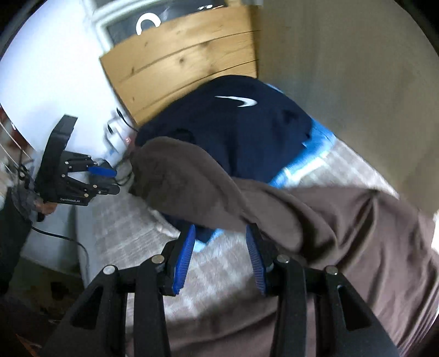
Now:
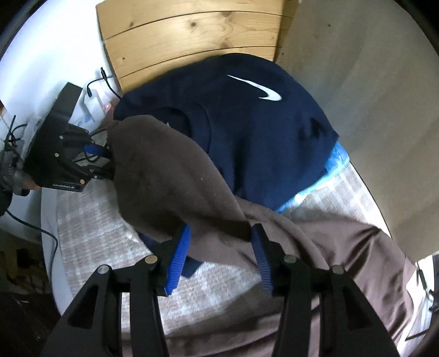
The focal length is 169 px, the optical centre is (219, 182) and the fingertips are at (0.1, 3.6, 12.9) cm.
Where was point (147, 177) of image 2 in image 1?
[167, 176]
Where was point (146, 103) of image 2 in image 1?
[158, 130]
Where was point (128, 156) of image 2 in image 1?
[152, 169]
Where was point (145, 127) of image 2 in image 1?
[161, 144]
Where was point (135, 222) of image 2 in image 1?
[165, 215]
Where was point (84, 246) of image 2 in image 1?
[121, 251]
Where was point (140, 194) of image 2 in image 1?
[164, 190]
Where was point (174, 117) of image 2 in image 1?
[180, 134]
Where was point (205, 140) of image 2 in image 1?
[206, 146]
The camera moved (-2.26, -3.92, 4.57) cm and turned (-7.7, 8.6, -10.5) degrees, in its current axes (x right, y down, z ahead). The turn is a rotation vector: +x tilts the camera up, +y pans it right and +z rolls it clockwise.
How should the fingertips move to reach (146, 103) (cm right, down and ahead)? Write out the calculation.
In image 1: (158, 130)
Lens distortion: too large to triangulate
Estimated depth ~ 19.8 cm
Right of the camera ~ -10.0 cm
Down from the camera ~ -10.9 cm
From the fingertips = (right, down, depth) - fingertips = (-10.0, -10.9, 19.8) - (0.1, 3.6, 12.9) = (-10.1, -14.5, 6.9) cm
Between the fingers? no
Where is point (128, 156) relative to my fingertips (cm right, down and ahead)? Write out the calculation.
In image 1: (152, 169)
Lens distortion: large, but it mostly cancels out here
With the camera's turn undone = (152, 169) rotated by (7.7, -8.6, 10.5) degrees = (125, 128)
Shift in y = 128 - 156 = -28 px
Pixels from centre = 128 - 182 = -54 px
Depth = (focal length * move down - pixels from centre * move ahead) / shift = (169 * (-3.92) - (-54) * 4.57) / (-28) = (-662.48 - (-246.78)) / (-28) = -415.7 / (-28) = 14.8 cm
Right of the camera ~ -9.0 cm
Down from the camera ~ -2.5 cm
From the fingertips = (right, down, depth) - fingertips = (-9.0, -2.5, 14.8) - (0.1, 3.6, 12.9) = (-9.1, -6.1, 1.9) cm
Between the fingers? no
